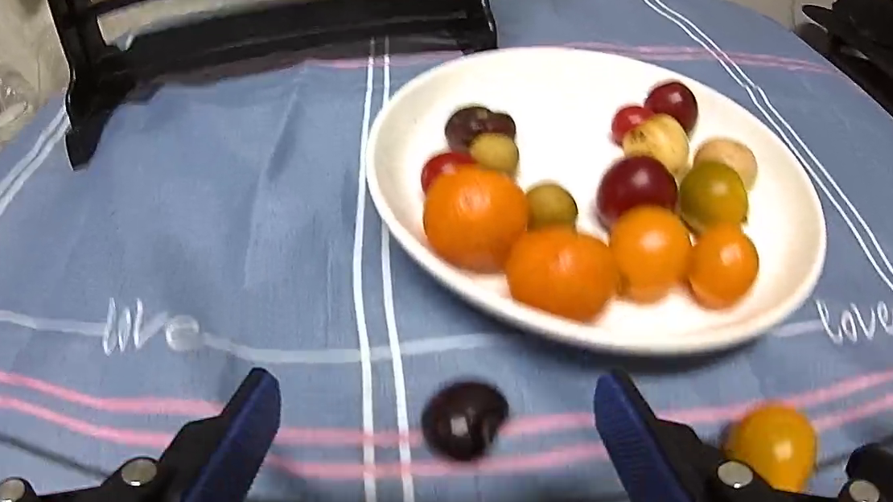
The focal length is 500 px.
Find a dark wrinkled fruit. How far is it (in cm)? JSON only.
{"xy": [464, 415], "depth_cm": 16.0}
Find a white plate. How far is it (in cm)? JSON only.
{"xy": [562, 96], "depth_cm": 32.2}
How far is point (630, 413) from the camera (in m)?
0.095
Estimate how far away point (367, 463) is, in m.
0.166
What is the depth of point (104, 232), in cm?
25.3
